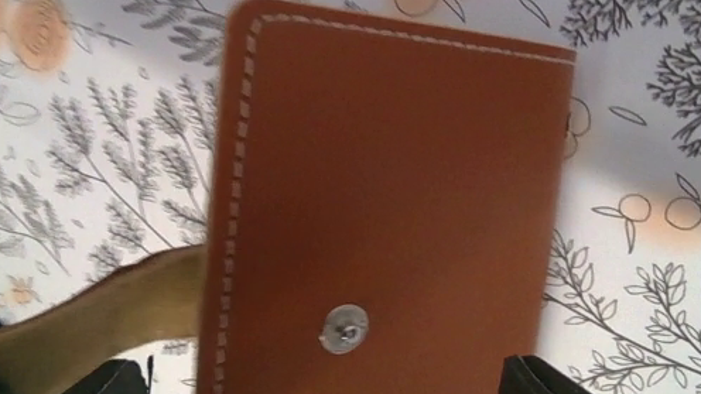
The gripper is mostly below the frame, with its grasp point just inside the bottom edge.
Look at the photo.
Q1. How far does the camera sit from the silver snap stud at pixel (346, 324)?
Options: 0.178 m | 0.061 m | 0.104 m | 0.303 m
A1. 0.104 m

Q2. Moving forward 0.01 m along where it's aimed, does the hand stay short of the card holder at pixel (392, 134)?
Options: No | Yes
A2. Yes

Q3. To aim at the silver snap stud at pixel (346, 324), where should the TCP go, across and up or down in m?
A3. 0.003 m to the right, then 0.004 m up

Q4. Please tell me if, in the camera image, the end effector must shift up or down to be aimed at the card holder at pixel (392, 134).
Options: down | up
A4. up

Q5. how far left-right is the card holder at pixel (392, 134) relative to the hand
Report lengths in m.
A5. 0.010 m to the right

